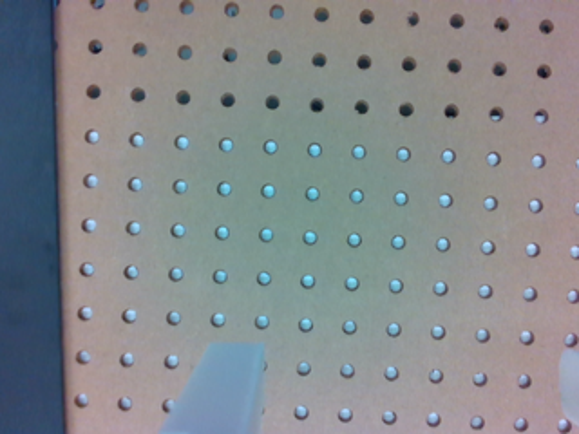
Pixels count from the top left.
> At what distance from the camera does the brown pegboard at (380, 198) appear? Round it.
32 cm
